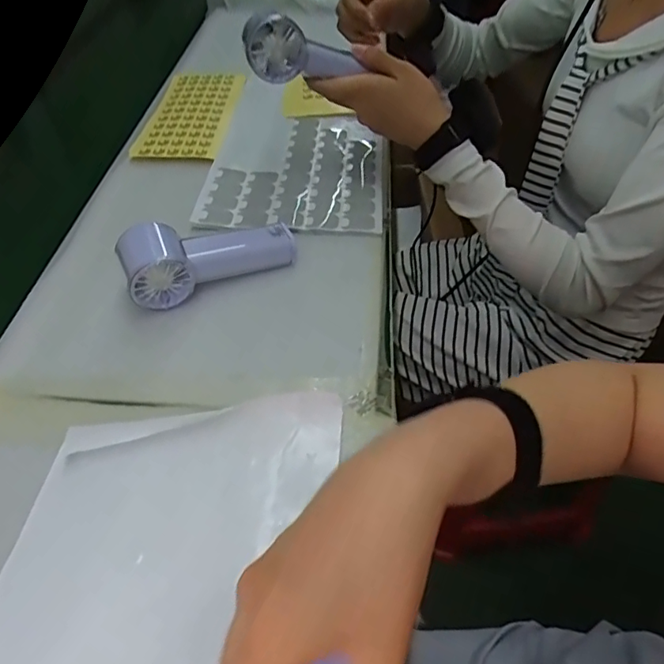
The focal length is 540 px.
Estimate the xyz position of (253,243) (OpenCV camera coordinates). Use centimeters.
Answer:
(-7.1, -8.0, 48.6)

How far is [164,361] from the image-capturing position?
43.3cm

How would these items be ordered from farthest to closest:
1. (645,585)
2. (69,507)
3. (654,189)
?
1. (645,585)
2. (654,189)
3. (69,507)

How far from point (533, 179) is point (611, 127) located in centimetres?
12.2

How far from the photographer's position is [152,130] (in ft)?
2.213

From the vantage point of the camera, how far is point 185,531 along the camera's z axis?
336 mm

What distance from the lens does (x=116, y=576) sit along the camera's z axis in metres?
0.318

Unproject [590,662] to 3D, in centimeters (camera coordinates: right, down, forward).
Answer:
(19.3, 24.6, 40.1)

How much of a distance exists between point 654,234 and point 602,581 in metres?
0.378

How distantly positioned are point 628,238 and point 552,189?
16.1 centimetres

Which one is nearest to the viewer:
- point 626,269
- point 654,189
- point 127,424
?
point 127,424

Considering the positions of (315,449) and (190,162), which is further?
(190,162)

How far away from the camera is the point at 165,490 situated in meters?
0.349

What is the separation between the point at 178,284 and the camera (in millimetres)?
463

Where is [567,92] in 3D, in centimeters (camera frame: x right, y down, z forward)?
(24.4, -24.9, 55.8)

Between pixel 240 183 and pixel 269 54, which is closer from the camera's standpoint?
pixel 269 54

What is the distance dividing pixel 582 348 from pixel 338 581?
55.5 centimetres

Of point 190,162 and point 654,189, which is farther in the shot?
point 190,162

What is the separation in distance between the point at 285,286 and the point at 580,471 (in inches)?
11.69

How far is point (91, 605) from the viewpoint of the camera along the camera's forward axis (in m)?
0.308

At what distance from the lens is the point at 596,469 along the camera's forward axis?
31.4cm

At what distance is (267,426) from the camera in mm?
372

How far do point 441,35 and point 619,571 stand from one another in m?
0.654
